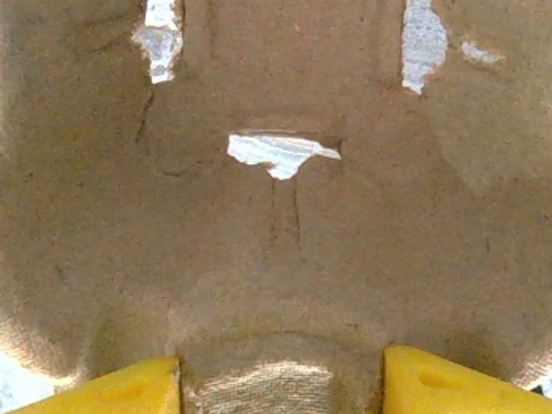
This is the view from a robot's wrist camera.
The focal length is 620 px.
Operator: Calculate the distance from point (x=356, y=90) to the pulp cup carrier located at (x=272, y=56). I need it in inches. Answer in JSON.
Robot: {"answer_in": 0.6}
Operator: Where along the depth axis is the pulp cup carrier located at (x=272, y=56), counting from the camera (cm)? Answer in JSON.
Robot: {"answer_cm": 11.0}
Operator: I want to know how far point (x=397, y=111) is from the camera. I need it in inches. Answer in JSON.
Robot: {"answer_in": 4.3}
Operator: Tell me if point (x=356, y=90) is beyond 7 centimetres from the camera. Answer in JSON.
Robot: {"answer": true}
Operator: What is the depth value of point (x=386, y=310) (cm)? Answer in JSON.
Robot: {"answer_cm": 9.3}
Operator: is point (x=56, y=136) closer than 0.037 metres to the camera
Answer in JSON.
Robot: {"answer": false}
